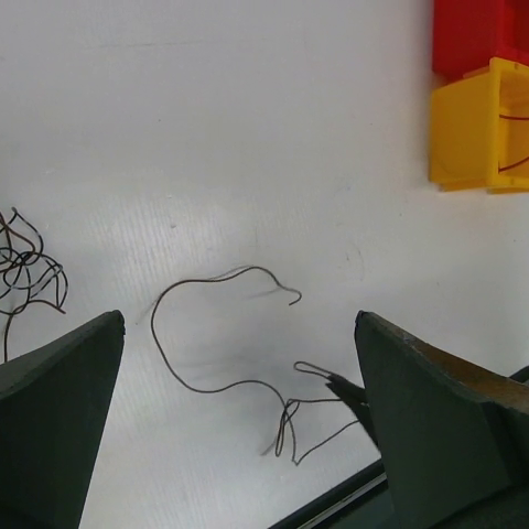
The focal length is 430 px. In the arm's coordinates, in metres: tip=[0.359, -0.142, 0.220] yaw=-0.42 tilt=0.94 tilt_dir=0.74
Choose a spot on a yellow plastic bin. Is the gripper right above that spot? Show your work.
Yellow plastic bin: pixel (474, 142)
Where the gripper would land: (113, 281)
Gap right in the picture ≈ 0.339 m
Gap up in the picture ≈ 0.129 m
Picture right, in the arm's axes = (cos(yaw), sin(yaw)) = (cos(-0.42), sin(-0.42)) = (0.913, -0.408)
Picture up, in the arm's axes = (-sin(yaw), cos(yaw)) = (0.408, 0.913)
Move = gap right × picture right + gap up × picture up = 0.339 × (0.913, -0.408) + 0.129 × (0.408, 0.913) = (0.362, -0.021) m
Target = tip + move = (0.359, -0.142) + (0.362, -0.021) = (0.721, -0.163) m
Length of the move = √(0.362² + (-0.021)²) = 0.363 m
Lined up (within 0.02 m)? 0.363 ≥ 0.02, so no
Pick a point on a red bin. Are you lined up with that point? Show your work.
Red bin: pixel (476, 32)
Where the gripper would land: (113, 281)
Gap right in the picture ≈ 0.337 m
Gap up in the picture ≈ 0.235 m
Picture right, in the arm's axes = (cos(yaw), sin(yaw)) = (cos(-0.42), sin(-0.42)) = (0.913, -0.408)
Picture up, in the arm's axes = (-sin(yaw), cos(yaw)) = (0.408, 0.913)
Move = gap right × picture right + gap up × picture up = 0.337 × (0.913, -0.408) + 0.235 × (0.408, 0.913) = (0.404, 0.077) m
Target = tip + move = (0.359, -0.142) + (0.404, 0.077) = (0.763, -0.065) m
Length of the move = √(0.404² + 0.077²) = 0.411 m
Lined up (within 0.02 m)? 0.411 ≥ 0.02, so no
